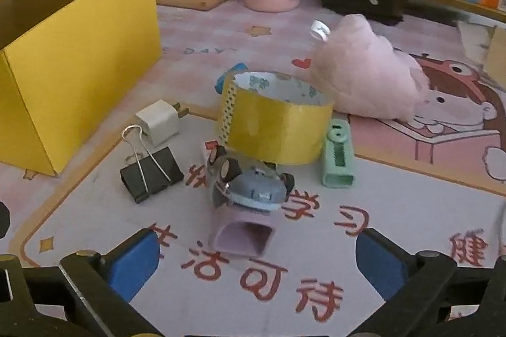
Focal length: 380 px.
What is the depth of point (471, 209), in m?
0.243
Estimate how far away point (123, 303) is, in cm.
6.8
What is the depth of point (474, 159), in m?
0.283
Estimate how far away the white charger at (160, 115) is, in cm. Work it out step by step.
Real size ≈ 3.1 cm
Endpoints: (153, 103), (173, 135)
Size in pixels = √((173 - 153)² + (135 - 103)²) = 38 px
Distance from the camera = focal length × real size / size in pixels = 380 × 3.1 / 38 = 31.0 cm
